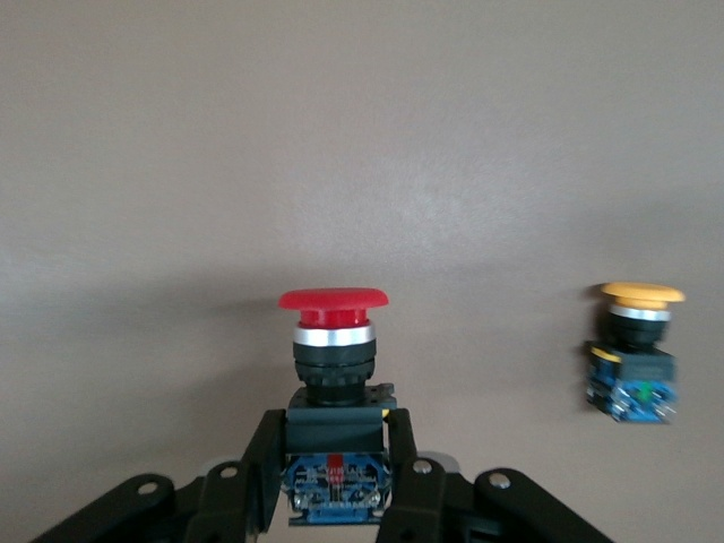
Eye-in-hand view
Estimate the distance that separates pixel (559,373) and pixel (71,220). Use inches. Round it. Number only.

12

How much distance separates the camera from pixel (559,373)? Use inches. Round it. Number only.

11

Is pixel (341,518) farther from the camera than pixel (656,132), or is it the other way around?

pixel (656,132)

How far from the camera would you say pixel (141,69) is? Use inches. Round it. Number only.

9

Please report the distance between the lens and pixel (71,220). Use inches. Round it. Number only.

10

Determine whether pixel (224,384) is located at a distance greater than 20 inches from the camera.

no

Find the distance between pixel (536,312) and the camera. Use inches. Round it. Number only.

10

